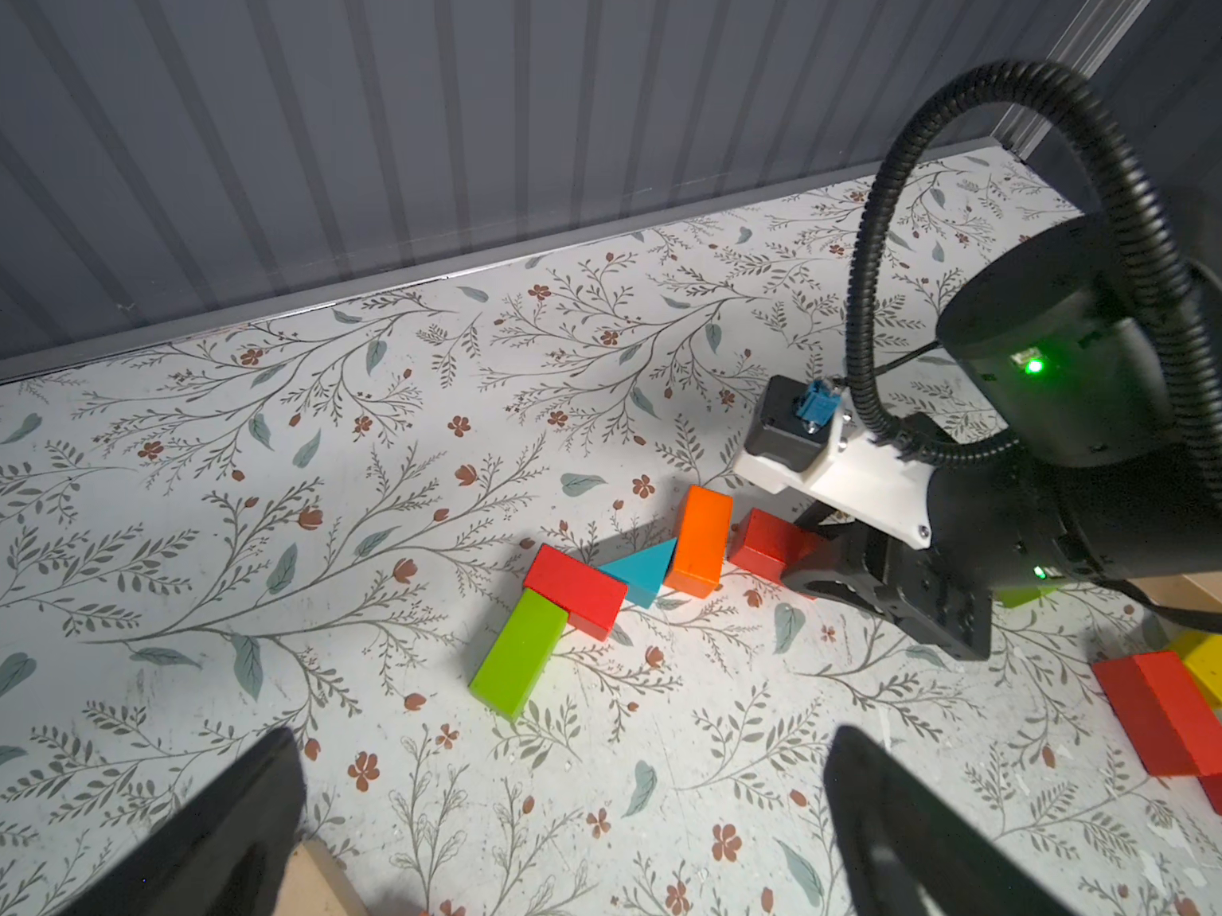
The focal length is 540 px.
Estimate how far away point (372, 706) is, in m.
0.306
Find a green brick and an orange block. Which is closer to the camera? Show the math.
Green brick: pixel (505, 680), depth ~ 29.0 cm
Orange block: pixel (707, 507), depth ~ 34.9 cm
Depths: 29.0 < 34.9
Closer: green brick
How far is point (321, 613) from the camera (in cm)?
32.9
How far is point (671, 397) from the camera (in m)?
0.427
